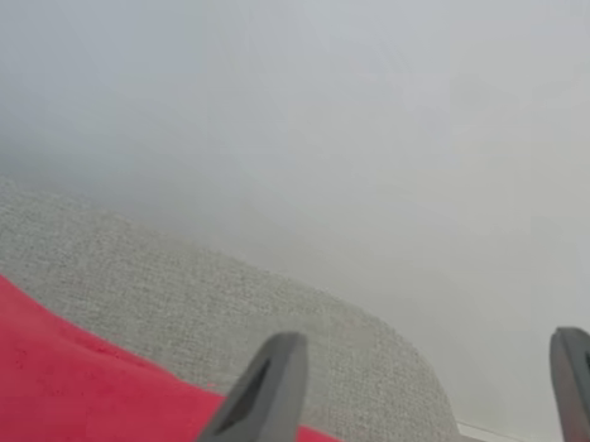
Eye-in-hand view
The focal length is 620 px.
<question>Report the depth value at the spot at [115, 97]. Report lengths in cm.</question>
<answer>About 40.6 cm</answer>
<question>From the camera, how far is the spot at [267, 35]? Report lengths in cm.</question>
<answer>About 37.0 cm</answer>
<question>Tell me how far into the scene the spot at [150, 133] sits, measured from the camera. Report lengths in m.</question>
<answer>About 0.417 m</answer>
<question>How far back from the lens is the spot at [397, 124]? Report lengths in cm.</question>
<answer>About 38.9 cm</answer>
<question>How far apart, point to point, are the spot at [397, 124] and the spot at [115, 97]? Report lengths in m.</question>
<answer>About 0.162 m</answer>
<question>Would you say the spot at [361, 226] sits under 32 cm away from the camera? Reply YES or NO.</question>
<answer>NO</answer>
